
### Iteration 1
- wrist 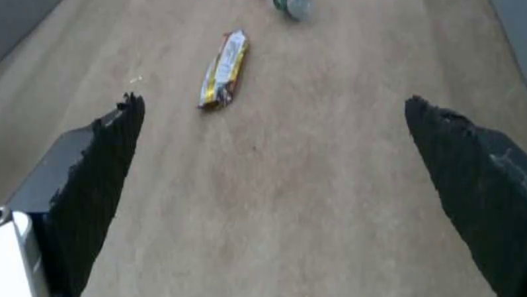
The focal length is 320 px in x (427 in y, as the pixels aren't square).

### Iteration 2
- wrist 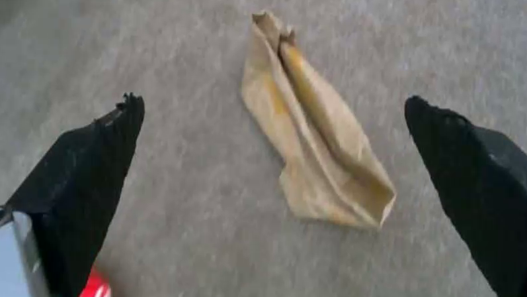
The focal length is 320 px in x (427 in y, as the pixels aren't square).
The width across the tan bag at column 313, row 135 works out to 3.1 inches.
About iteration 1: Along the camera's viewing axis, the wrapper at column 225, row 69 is 25.0 inches out.
